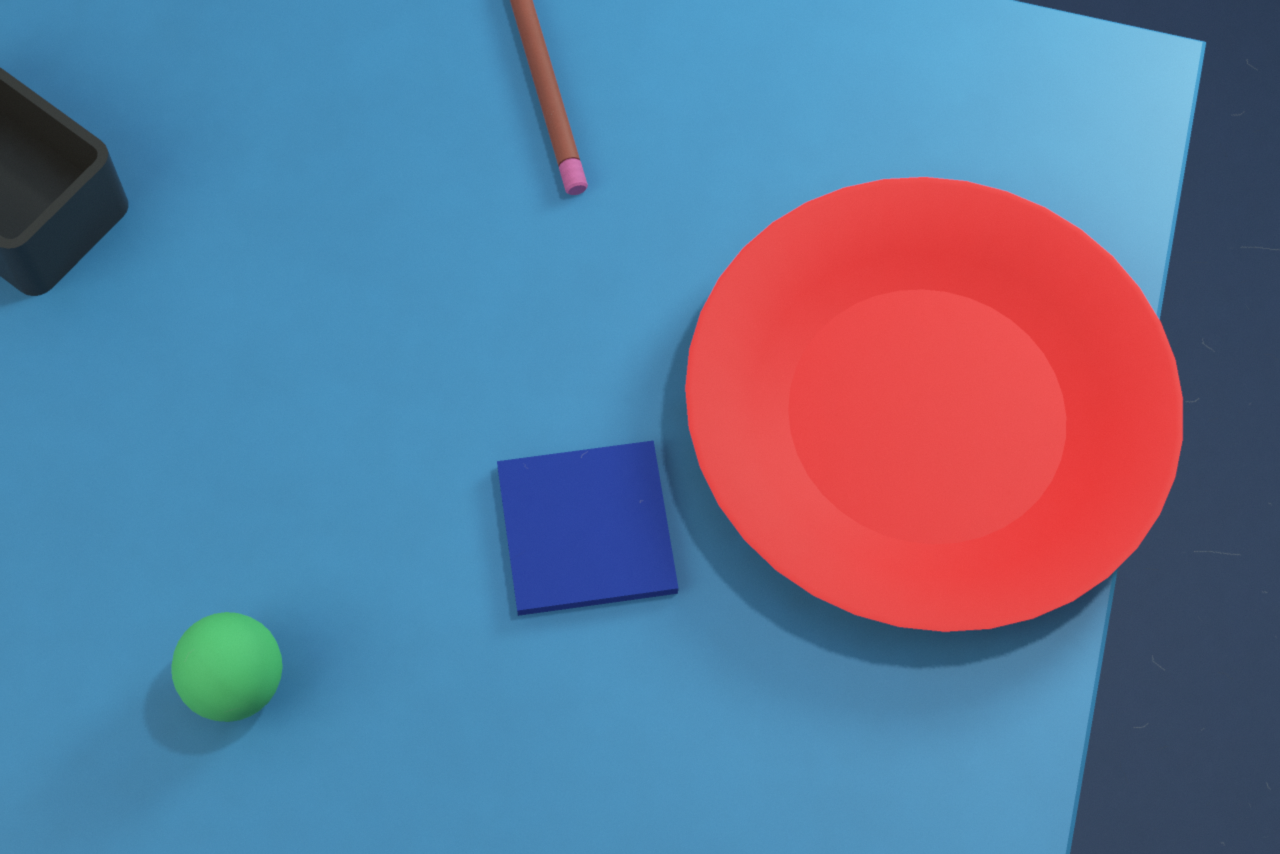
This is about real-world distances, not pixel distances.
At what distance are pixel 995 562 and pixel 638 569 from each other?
0.480 ft

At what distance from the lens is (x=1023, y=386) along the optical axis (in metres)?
0.915

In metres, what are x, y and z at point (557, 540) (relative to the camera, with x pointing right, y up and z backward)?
(-0.034, -0.047, -0.879)

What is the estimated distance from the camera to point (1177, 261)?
1758mm

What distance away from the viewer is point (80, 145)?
0.918m

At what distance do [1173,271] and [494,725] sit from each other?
1.056 m

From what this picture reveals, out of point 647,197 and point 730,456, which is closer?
point 730,456

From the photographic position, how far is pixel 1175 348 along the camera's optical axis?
67.96 inches

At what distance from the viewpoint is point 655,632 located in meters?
0.872

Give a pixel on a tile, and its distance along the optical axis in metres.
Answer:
(586,528), 0.882 metres

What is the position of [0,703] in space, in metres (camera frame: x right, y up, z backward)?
(-0.255, -0.110, -0.854)

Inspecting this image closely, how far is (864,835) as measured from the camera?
33.07 inches

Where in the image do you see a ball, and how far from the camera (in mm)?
(226, 667), 819 mm

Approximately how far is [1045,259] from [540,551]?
0.254 metres

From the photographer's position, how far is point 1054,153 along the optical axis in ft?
3.168

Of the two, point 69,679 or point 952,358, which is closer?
point 69,679

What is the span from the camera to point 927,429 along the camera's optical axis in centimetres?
90.6

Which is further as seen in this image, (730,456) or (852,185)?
(852,185)

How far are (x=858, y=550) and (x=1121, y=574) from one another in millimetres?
822
